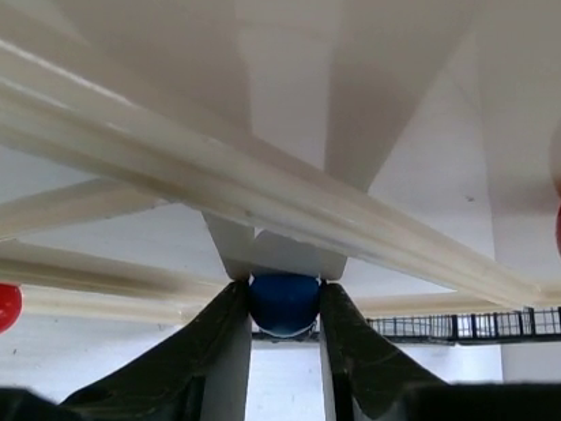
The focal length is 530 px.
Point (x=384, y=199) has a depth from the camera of 80 mm.
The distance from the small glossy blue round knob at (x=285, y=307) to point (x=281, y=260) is 15 mm.
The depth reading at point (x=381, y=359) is 87 mm.
